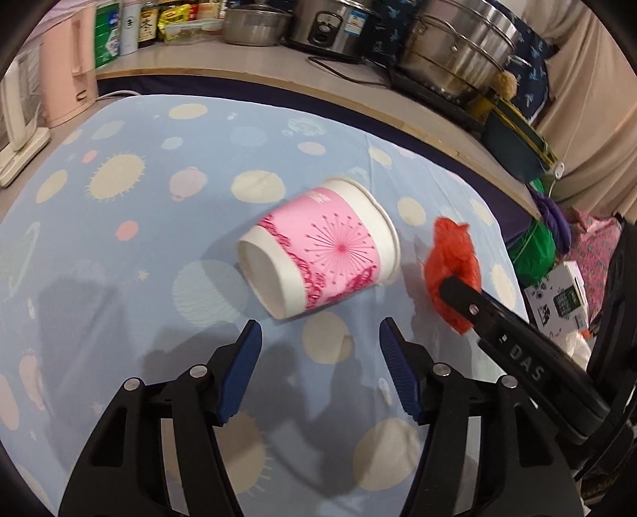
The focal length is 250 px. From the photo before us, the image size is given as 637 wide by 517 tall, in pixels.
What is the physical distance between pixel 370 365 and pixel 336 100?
36.3 cm

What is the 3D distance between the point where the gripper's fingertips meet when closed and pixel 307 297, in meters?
0.017

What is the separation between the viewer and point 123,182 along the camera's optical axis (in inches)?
6.33

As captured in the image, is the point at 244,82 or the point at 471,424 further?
the point at 244,82

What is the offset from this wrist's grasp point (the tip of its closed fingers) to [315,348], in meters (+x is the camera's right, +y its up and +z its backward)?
(-0.002, -0.021, -0.015)

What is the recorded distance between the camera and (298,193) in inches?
8.28

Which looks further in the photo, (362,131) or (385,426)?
(362,131)

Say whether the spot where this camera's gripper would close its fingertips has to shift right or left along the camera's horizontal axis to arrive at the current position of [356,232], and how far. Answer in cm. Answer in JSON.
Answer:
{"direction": "right", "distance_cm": 2.1}

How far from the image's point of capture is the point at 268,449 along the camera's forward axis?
4.04 inches

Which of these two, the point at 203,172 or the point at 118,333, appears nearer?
the point at 118,333

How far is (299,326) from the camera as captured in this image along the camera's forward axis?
0.150m

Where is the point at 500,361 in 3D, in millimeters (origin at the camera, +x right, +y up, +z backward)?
(81, -46, -80)

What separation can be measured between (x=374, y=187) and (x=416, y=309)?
0.435 feet

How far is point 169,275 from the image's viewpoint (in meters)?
0.138

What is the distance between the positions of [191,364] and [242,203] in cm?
12.5

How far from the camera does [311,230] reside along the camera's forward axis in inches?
4.90

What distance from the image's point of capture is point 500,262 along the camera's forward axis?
0.877 feet

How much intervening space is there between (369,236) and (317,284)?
41mm

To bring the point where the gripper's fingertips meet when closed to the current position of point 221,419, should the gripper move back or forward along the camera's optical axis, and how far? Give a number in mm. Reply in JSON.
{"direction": "back", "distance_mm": 74}

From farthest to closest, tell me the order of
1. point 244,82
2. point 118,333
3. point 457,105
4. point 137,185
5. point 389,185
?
point 457,105
point 244,82
point 389,185
point 137,185
point 118,333

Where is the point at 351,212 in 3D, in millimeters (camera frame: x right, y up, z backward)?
(18, 26, -136)

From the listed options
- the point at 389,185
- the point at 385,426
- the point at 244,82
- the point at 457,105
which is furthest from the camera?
the point at 457,105

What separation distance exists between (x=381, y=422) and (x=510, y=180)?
571mm

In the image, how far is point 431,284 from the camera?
16.8 centimetres

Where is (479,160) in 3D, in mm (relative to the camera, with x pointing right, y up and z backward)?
(317, 193, -382)

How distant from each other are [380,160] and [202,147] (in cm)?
20.5

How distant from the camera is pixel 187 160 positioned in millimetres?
195
